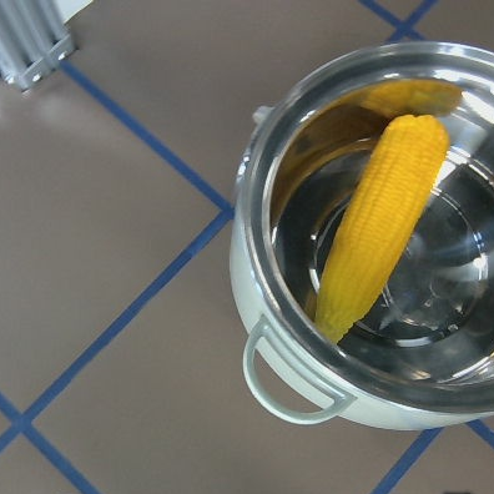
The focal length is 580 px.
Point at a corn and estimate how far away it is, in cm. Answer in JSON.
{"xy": [389, 198], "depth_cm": 38.3}
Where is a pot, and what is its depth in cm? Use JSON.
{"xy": [489, 317], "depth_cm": 41.2}
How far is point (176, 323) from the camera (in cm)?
46.6
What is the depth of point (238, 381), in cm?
45.3
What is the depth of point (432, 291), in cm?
43.1
